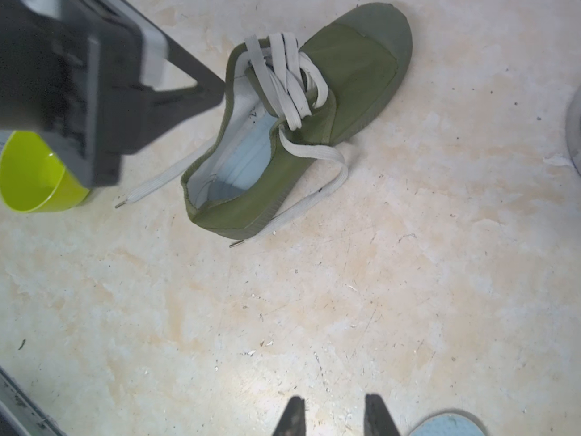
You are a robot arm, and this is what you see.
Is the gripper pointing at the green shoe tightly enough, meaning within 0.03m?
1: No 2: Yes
1
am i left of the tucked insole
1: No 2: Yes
1
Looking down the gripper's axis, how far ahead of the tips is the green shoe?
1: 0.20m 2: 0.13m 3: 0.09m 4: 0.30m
1
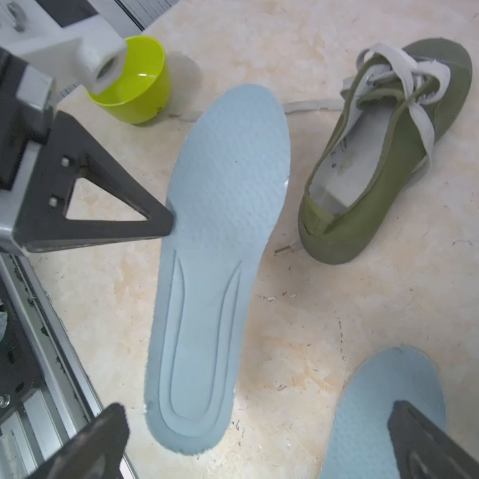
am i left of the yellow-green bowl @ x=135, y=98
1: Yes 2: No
2
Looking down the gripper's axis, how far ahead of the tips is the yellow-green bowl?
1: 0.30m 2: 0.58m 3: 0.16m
1
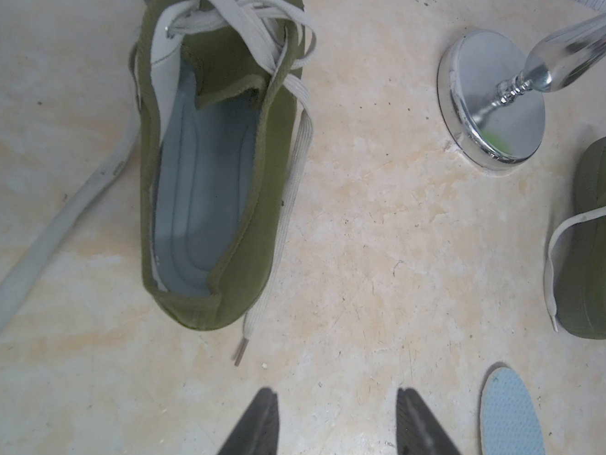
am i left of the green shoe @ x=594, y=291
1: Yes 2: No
1
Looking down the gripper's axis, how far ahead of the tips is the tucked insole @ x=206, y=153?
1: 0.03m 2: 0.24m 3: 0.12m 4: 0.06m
3
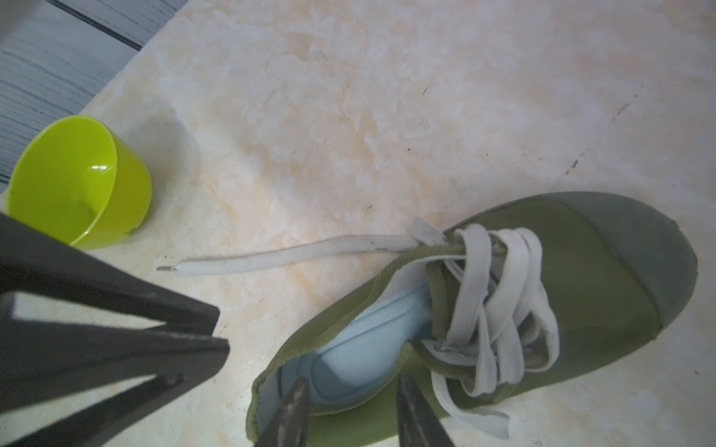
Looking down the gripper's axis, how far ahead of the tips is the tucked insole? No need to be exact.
0.06m
